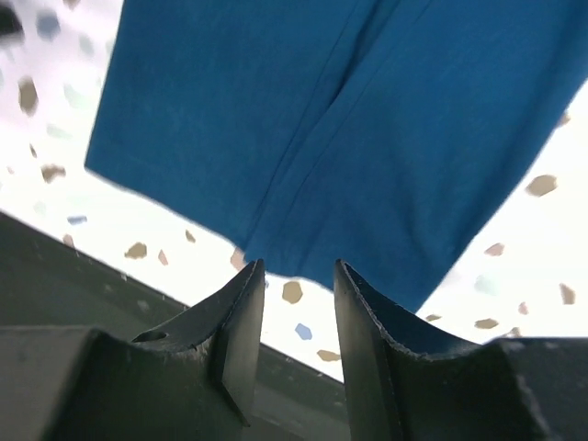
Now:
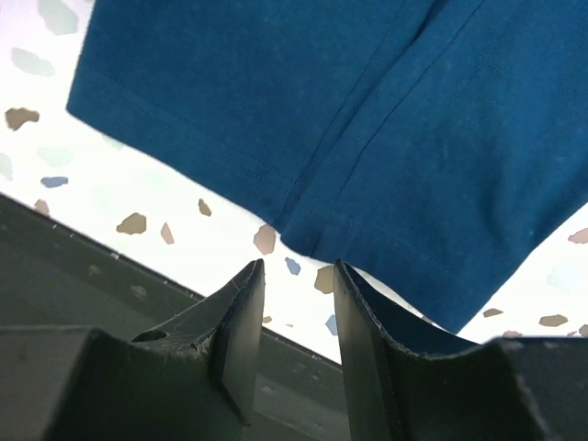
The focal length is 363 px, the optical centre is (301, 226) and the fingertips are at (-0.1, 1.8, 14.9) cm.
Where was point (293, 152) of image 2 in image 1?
[251, 191]
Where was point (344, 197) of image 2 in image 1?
[291, 225]
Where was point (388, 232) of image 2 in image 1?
[331, 252]
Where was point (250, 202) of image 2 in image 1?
[223, 230]
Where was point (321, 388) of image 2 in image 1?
[296, 388]
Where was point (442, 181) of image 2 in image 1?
[370, 208]
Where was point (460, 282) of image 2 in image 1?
[394, 292]
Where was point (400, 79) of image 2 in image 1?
[321, 135]
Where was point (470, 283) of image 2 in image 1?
[403, 292]
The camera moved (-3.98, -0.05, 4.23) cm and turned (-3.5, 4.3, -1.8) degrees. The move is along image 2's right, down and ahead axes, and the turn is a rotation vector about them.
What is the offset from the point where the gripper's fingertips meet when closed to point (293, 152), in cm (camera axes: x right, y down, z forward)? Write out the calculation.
Same point in image 1: (251, 191)
Lens distortion: small
Without the rotation = (251, 191) rotated by (3.5, -4.3, 1.8) degrees = (224, 166)
Parallax in x = 224 − 293 = -69 px
Pixels from centre = 224 − 301 = -77 px
Depth = (focal length × move right − pixels from centre × move ahead) ÷ parallax = (363 × (-3.98) − (-77) × 4.23) ÷ (-69) = (-1444.74 − (-325.71)) ÷ (-69) = -1119.03 ÷ (-69) = 16.2 cm
Right of the camera = (x − centre x) × depth ÷ focal length = (293 − 301) × 16.2 ÷ 363 = -0.4 cm
Down from the camera = (y − centre y) × depth ÷ focal length = (152 − 226) × 16.2 ÷ 363 = -3.3 cm
Offset = (right, down, depth) − fingertips = (-0.4, -3.3, 16.2) − (-0.1, 1.8, 14.9) = (-0.3, -5.1, 1.3) cm
Between the fingers? no
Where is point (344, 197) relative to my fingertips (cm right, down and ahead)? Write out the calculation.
Same point in image 1: (291, 225)
Lens distortion: small
Without the rotation = (291, 225) rotated by (3.5, -4.3, 1.8) degrees = (264, 202)
Parallax in x = 264 − 344 = -80 px
Pixels from centre = 264 − 301 = -37 px
Depth = (focal length × move right − pixels from centre × move ahead) ÷ parallax = (363 × (-3.98) − (-37) × 4.23) ÷ (-80) = (-1444.74 − (-156.51)) ÷ (-80) = -1288.23 ÷ (-80) = 16.1 cm
Right of the camera = (x − centre x) × depth ÷ focal length = (344 − 301) × 16.1 ÷ 363 = 1.9 cm
Down from the camera = (y − centre y) × depth ÷ focal length = (197 − 226) × 16.1 ÷ 363 = -1.3 cm
Offset = (right, down, depth) − fingertips = (1.9, -1.3, 16.1) − (-0.1, 1.8, 14.9) = (2.0, -3.1, 1.2) cm
Between the fingers? no
